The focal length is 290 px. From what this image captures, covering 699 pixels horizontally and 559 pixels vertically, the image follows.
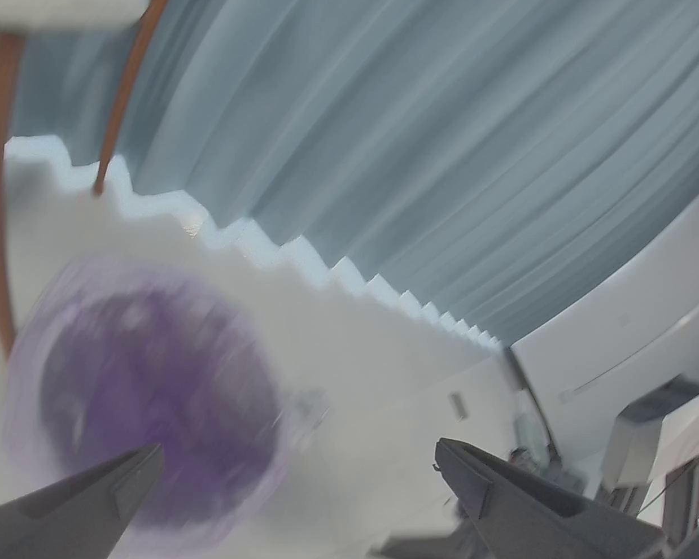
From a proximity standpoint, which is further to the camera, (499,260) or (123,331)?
(499,260)

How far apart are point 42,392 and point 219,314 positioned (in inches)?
7.01

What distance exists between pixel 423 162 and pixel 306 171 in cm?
30.6

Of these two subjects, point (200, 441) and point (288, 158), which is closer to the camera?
point (200, 441)

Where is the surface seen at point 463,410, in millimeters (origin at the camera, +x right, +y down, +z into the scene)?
(494, 534, 1141)

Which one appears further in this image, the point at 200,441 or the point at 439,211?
the point at 439,211

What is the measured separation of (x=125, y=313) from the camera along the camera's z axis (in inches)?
8.30

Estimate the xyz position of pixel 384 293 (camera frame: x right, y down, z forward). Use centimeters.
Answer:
(14.3, 5.6, 121.4)

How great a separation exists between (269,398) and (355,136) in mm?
578

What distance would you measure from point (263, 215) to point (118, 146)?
0.409 metres

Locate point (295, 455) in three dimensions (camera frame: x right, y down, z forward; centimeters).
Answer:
(-9.3, 33.7, 49.3)

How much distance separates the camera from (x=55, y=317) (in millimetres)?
156

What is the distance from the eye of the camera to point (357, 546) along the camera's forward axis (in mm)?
448

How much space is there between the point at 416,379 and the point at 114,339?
3.165 ft

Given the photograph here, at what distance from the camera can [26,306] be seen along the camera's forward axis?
0.904 ft

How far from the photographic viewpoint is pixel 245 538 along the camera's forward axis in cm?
32.9

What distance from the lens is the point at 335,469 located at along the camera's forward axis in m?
0.537

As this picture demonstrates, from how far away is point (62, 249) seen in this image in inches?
14.50

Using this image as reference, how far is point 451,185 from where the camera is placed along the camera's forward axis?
0.887 meters

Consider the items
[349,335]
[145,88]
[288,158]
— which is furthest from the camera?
[349,335]

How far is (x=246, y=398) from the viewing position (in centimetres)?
26.4

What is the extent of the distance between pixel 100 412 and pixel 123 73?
0.545 meters

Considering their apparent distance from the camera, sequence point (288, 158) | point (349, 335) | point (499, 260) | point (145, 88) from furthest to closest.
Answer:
point (499, 260) → point (349, 335) → point (288, 158) → point (145, 88)
